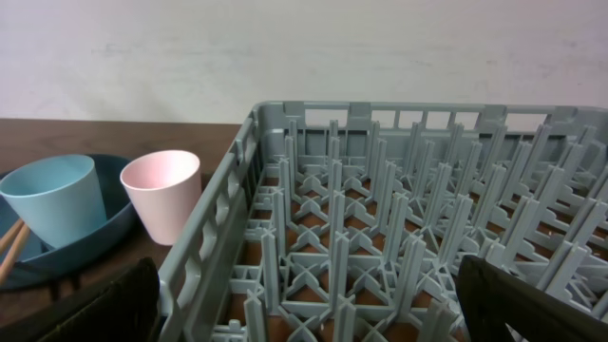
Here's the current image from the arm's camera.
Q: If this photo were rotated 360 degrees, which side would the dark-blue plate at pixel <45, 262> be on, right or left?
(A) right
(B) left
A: B
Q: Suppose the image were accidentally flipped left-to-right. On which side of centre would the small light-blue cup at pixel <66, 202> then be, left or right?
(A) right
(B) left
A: A
